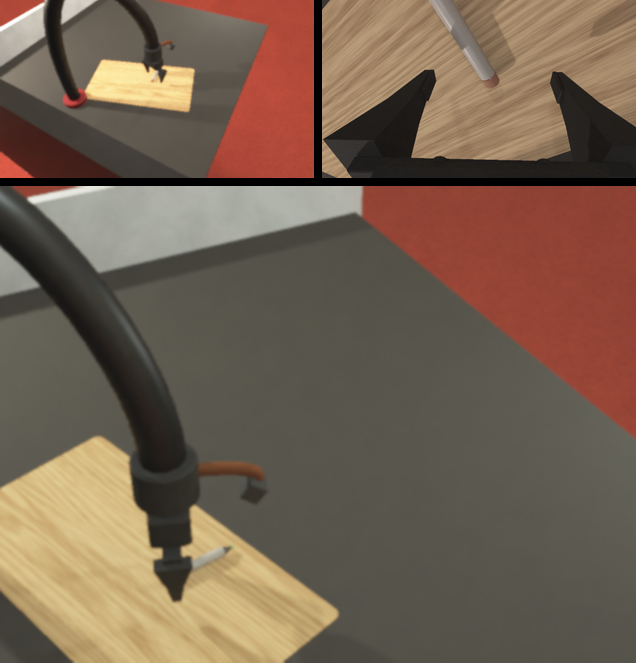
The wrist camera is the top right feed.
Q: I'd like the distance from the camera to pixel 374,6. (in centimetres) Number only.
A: 12.5
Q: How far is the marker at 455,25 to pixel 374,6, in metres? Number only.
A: 0.055
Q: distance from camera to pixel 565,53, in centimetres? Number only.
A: 13.6
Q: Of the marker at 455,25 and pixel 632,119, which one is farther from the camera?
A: pixel 632,119
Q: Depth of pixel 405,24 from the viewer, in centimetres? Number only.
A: 13.1
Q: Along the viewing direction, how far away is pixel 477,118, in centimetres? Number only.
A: 18.9
